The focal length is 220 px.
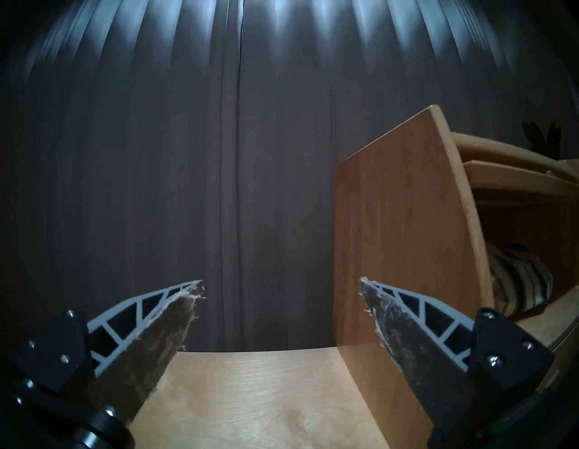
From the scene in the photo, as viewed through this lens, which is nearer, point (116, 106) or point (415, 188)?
point (415, 188)

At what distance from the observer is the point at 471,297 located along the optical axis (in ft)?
0.45

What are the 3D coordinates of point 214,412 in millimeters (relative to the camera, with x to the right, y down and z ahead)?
(-106, 281, 283)

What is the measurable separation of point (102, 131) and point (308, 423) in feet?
4.28

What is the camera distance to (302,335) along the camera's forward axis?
0.99 meters

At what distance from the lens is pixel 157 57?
2.956 ft

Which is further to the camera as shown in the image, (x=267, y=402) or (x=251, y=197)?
(x=251, y=197)

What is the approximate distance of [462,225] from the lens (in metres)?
0.15

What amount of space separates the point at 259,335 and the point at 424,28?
6.184ft

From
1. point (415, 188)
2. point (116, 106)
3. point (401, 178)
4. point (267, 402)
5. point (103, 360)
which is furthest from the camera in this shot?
point (116, 106)

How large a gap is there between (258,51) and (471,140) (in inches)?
43.69

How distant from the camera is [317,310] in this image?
3.259 feet

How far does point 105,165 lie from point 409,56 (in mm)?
1642

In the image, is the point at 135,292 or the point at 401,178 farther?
the point at 135,292

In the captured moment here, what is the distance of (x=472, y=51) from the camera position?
3.353 ft

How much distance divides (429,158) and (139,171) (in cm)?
108.3

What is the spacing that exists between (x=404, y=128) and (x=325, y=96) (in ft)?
3.07

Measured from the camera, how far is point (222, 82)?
927mm

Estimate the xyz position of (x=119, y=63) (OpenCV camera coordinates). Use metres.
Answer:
(-0.835, -0.805, 0.888)

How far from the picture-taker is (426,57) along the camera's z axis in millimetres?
1011

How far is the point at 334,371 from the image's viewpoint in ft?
1.25

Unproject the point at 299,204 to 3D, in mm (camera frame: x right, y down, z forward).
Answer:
(63, -87, 984)

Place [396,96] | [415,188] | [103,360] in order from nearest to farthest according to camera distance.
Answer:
[103,360] < [415,188] < [396,96]
